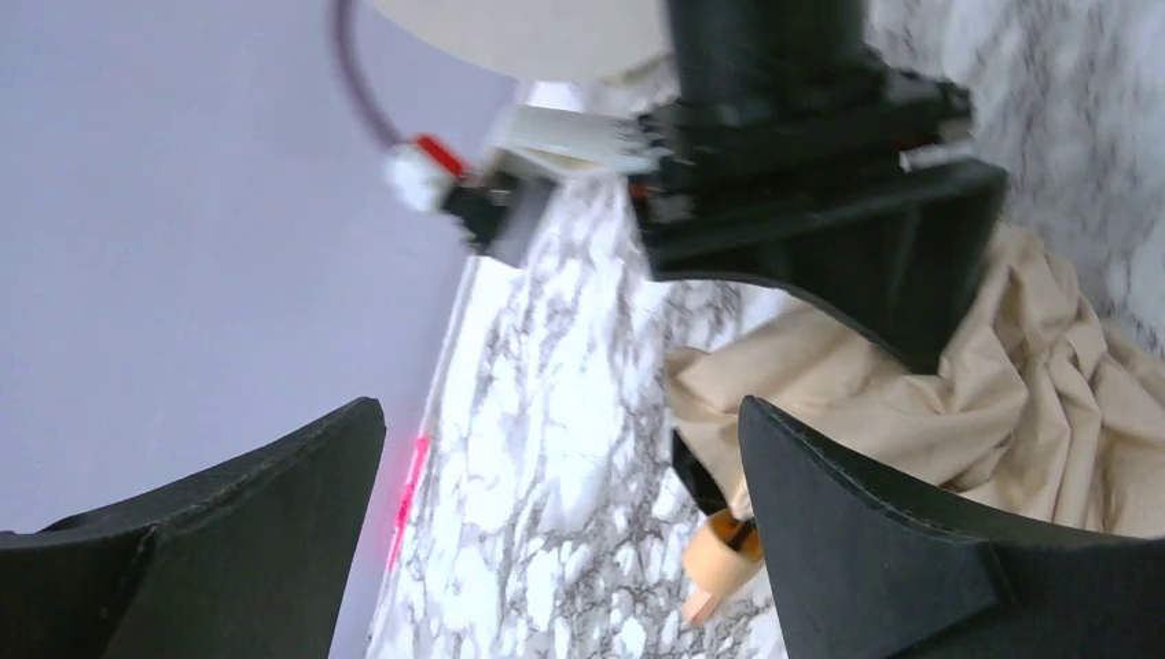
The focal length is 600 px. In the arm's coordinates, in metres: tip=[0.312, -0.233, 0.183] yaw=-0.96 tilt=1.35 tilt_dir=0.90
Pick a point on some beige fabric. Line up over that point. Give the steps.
Beige fabric: pixel (1029, 429)
Spot straight below the gripper: (896, 463)
Offset right in the picture ≈ 0.059 m
Offset up in the picture ≈ 0.002 m
Picture right, in the arm's axes = (cos(yaw), sin(yaw)) = (cos(-0.96), sin(-0.96)) = (0.574, -0.819)
Picture up, in the arm's axes = (-sin(yaw), cos(yaw)) = (0.819, 0.574)
Move = offset right × picture right + offset up × picture up = 0.059 × (0.574, -0.819) + 0.002 × (0.819, 0.574) = (0.036, -0.047) m
New position = tip + move = (0.312, -0.233) + (0.036, -0.047) = (0.348, -0.280) m
Distance to move = √(0.036² + (-0.047)²) = 0.059 m
Lined up already (within 0.02 m)? 0.059 ≥ 0.02, so no
